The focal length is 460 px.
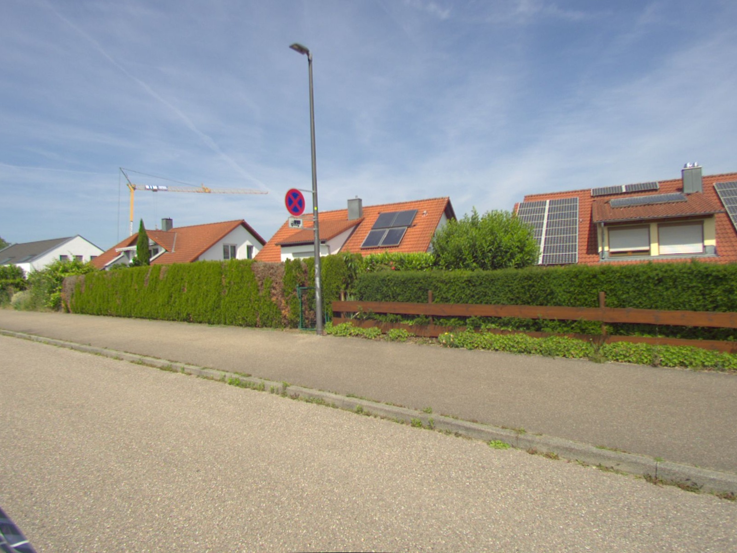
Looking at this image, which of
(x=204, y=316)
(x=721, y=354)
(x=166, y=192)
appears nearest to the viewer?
(x=721, y=354)

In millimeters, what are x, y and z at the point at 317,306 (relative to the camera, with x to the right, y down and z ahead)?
(-1389, 771, 12226)

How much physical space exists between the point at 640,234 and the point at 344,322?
15343mm

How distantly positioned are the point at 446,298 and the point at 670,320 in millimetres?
3465

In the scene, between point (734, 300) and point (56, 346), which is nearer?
point (734, 300)

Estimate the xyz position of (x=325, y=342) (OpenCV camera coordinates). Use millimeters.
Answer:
(-860, 1291, 9185)

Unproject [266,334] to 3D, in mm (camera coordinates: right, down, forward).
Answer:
(-2418, 1331, 10812)

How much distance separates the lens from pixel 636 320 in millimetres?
6667

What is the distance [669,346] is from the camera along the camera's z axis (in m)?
6.42

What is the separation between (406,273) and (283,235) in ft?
77.6

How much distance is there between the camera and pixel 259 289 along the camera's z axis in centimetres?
1173

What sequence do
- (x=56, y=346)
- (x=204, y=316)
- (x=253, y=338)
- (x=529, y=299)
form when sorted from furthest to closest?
(x=204, y=316) → (x=56, y=346) → (x=253, y=338) → (x=529, y=299)

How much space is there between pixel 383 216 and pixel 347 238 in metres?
2.85

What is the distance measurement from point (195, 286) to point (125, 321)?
4116mm

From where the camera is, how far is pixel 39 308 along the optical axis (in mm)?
22239

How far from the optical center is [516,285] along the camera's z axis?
25.7 ft

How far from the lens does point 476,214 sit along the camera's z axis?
10.9 metres

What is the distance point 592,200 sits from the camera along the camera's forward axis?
965 inches

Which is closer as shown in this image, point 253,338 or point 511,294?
point 511,294

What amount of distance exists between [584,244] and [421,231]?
8.59 m

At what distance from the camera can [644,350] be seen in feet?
21.5

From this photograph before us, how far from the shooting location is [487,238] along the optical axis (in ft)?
33.1

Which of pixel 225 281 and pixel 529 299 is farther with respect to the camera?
pixel 225 281
